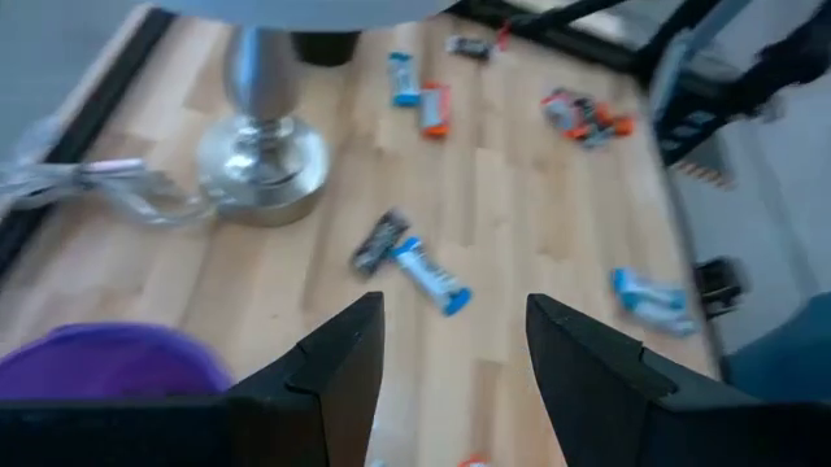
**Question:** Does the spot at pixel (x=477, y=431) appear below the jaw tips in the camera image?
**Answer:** yes

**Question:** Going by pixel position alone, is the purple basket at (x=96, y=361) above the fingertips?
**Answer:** no

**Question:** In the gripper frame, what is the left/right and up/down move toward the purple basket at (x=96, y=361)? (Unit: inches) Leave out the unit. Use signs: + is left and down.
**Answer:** (8.5, 4.3)

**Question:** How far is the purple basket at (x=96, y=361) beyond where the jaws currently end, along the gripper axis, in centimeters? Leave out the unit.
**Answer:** 12.5

